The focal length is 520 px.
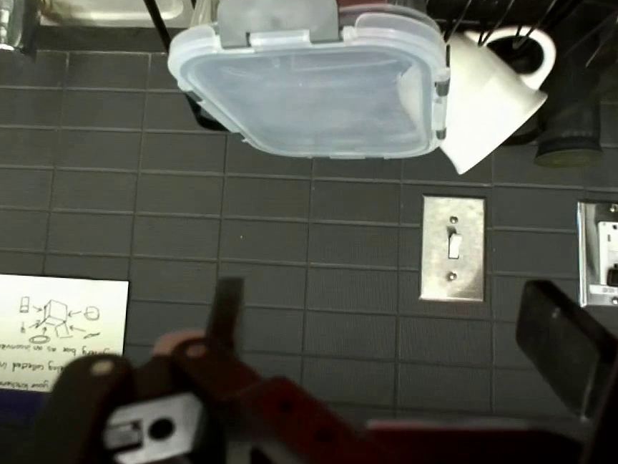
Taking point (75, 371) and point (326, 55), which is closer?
point (75, 371)

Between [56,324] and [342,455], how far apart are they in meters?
0.56

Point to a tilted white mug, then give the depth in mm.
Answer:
(486, 97), 420 mm

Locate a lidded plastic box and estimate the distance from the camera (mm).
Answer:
[308, 90], 305 mm

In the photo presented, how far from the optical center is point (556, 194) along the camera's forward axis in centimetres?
57.3

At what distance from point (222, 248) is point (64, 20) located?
28.5cm

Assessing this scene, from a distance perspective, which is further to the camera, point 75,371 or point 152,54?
point 152,54

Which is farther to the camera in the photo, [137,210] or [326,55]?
[137,210]

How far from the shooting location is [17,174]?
582mm

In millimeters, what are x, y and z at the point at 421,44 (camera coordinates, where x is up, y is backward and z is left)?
(89, -251, -53)

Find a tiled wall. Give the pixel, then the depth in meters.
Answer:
[355,224], 0.571 meters

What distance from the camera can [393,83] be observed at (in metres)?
0.29

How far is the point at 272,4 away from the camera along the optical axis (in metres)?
0.24

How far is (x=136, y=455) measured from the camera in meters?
0.11

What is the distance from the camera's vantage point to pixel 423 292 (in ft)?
1.84

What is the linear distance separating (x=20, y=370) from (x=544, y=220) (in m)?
0.59

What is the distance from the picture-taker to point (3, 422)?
1.798 ft

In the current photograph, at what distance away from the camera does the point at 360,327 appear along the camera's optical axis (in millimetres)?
558

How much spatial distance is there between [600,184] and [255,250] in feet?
1.23

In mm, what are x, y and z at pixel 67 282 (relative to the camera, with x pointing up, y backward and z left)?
(-55, -563, 265)
